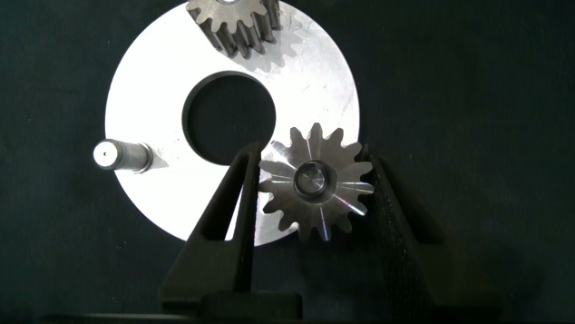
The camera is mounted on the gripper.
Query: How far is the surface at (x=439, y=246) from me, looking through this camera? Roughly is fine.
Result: approx. 8 centimetres
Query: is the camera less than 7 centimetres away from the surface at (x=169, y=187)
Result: no
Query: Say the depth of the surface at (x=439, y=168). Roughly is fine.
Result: approx. 16 centimetres
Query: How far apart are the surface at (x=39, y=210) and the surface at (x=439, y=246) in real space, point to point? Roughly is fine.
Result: approx. 20 centimetres
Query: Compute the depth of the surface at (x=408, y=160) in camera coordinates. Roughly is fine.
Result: approx. 16 centimetres
